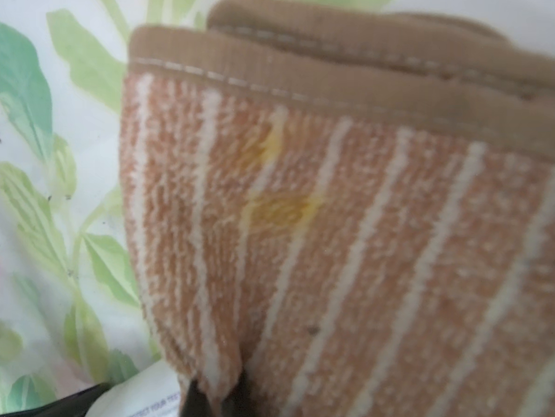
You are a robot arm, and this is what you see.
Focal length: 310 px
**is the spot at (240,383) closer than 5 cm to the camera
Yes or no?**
no

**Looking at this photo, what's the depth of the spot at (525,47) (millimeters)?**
The spot at (525,47) sits about 83 mm away.

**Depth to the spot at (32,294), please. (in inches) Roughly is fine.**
5 in.

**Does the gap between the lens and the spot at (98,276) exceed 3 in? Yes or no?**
yes

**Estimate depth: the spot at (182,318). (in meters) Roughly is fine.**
Approximately 0.08 m.

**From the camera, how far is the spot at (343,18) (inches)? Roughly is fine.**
3 in or so.

